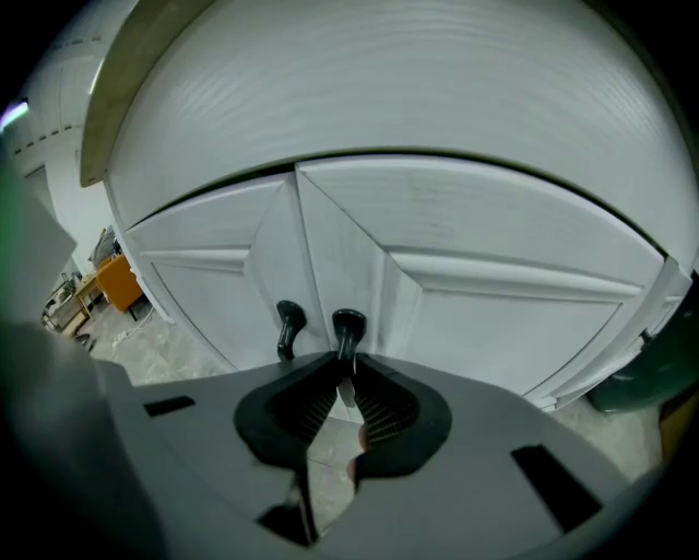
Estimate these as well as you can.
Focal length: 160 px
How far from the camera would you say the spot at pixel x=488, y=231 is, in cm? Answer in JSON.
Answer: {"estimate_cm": 5.7}
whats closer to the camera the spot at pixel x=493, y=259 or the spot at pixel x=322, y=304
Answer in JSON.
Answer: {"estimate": "spot at pixel x=493, y=259"}
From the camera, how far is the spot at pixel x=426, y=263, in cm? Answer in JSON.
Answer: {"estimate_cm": 7.5}
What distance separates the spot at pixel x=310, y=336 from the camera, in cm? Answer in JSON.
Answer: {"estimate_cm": 12.1}
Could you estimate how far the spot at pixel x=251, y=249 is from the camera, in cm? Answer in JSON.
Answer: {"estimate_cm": 7.5}
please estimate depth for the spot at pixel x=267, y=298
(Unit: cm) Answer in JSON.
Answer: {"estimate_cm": 9.7}
